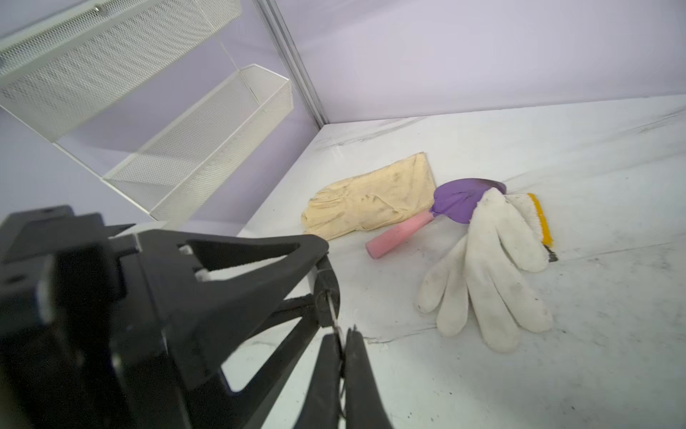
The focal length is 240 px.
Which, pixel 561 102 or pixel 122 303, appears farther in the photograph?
pixel 561 102

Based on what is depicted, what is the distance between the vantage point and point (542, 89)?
412 mm

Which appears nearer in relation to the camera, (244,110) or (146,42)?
(146,42)

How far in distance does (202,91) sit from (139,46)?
0.15 m

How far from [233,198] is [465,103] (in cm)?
55.0

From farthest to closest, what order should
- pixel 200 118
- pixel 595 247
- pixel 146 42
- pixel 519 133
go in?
1. pixel 200 118
2. pixel 519 133
3. pixel 146 42
4. pixel 595 247

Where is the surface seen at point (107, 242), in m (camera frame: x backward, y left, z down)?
(-0.062, 0.060, 0.008)

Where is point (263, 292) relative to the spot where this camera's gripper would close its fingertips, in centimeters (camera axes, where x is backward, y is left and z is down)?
(1.4, 2.4, -2.4)

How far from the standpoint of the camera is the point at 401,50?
0.49 m

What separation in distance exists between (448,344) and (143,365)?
27.5 centimetres

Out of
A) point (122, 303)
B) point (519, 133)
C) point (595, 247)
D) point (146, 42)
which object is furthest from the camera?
point (519, 133)

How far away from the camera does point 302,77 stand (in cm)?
66.3

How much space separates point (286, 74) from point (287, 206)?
1.140 feet

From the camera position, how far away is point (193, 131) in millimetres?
468

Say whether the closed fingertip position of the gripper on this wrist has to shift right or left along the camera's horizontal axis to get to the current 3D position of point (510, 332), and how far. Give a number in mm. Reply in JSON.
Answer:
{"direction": "right", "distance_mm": 168}

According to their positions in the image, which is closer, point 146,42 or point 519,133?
point 146,42

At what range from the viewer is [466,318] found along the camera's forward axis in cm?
25.0

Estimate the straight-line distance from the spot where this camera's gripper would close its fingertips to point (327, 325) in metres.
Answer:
0.03

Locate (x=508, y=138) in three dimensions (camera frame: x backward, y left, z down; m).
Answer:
(-0.394, -0.278, -0.106)

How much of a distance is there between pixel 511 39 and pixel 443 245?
33.8cm

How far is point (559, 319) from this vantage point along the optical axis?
0.753 feet

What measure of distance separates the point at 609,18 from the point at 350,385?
0.52 meters

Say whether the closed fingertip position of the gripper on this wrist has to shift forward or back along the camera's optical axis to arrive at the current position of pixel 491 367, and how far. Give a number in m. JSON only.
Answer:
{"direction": "forward", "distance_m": 0.134}

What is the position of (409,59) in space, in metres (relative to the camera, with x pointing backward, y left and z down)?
(-0.498, -0.145, -0.286)

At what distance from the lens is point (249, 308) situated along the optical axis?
0.246 feet

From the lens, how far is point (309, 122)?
2.385 ft

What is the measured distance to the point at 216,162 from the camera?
386 millimetres
